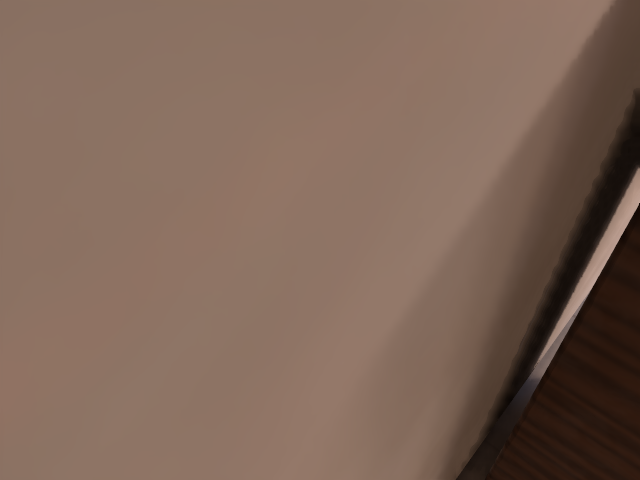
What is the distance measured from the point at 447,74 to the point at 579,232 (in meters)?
0.623

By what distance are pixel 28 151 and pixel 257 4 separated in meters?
0.056

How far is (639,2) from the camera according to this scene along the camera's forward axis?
38.3 centimetres

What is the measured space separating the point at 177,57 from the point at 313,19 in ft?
0.133

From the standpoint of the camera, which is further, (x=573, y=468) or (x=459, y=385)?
(x=573, y=468)

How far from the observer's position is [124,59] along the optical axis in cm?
10.6

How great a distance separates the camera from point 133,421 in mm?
170

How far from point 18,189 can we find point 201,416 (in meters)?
0.121

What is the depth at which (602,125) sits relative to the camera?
0.504m

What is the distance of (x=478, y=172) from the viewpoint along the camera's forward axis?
0.302m

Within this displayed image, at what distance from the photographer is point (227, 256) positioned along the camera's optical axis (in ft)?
0.539

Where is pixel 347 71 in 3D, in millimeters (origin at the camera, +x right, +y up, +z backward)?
(8, 47, -163)

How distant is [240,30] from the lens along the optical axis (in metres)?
0.125

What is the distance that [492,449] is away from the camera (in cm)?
136.5

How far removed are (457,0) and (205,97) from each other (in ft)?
0.348

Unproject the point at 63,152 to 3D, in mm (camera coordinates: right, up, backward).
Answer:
(-46, 16, -106)

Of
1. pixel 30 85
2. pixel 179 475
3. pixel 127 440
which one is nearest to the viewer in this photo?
pixel 30 85

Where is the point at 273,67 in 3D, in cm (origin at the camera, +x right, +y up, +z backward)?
(-1.1, 4.1, -13.9)

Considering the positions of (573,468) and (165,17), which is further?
(573,468)

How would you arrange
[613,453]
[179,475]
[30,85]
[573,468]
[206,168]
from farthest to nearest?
[573,468], [613,453], [179,475], [206,168], [30,85]

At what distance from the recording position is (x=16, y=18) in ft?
0.290

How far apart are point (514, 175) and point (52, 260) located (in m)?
0.302
